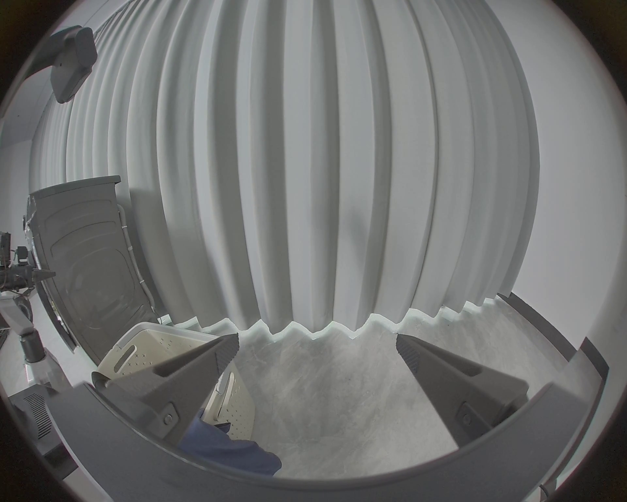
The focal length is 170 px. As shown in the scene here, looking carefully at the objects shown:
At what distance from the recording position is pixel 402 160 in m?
0.574

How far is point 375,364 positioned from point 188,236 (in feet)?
3.220

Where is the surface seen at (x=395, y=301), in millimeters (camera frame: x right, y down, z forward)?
(400, 246, 767)

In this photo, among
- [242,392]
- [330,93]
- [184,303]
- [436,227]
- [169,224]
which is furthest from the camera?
[184,303]

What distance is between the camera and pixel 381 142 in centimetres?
51.5

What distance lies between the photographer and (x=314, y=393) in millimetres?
518

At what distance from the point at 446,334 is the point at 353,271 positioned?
64.0 centimetres

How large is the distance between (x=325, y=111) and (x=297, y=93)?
0.406 feet

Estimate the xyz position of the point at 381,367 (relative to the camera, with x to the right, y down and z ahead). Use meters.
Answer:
(0.285, 0.489, 0.598)

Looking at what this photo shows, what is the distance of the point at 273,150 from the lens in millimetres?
545

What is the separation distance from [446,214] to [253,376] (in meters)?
1.078

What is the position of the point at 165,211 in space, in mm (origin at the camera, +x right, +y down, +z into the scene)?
(-616, -161, 556)

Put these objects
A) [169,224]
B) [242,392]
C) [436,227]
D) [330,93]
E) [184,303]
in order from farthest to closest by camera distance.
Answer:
[184,303], [436,227], [169,224], [330,93], [242,392]

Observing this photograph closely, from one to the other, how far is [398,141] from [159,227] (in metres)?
1.122

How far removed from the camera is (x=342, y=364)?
636 millimetres

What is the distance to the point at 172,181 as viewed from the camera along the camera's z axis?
54.2 centimetres

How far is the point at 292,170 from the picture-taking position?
1.910 ft

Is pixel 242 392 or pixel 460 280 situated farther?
pixel 460 280

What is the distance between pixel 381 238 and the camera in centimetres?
67.2

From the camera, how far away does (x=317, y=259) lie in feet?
2.162

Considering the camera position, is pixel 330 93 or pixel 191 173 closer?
pixel 330 93

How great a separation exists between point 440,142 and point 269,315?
1.079 m

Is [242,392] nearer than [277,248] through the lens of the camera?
Yes
